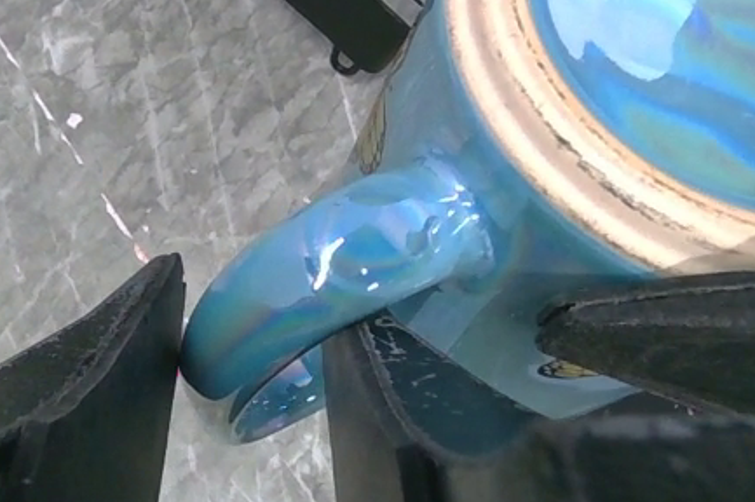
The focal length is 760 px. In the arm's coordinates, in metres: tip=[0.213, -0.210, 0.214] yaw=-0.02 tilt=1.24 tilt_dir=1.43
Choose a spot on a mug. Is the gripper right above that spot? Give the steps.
Mug: pixel (656, 112)
Spot straight below the gripper: (251, 274)
Gap right in the image ≈ 0.040 m
Gap up in the image ≈ 0.013 m
Image right, in the arm's axes = (cos(yaw), sin(yaw)) = (cos(-0.02), sin(-0.02)) = (1.000, -0.020)
Image up, in the arm's axes = (-sin(yaw), cos(yaw)) = (0.020, 1.000)
Move = gap right × image right + gap up × image up = 0.040 × (1.000, -0.020) + 0.013 × (0.020, 1.000) = (0.040, 0.012) m
New position = tip + move = (0.213, -0.210) + (0.040, 0.012) = (0.253, -0.198) m
Distance to move = √(0.040² + 0.012²) = 0.042 m
Lined up (within 0.02 m)? 0.042 ≥ 0.02, so no
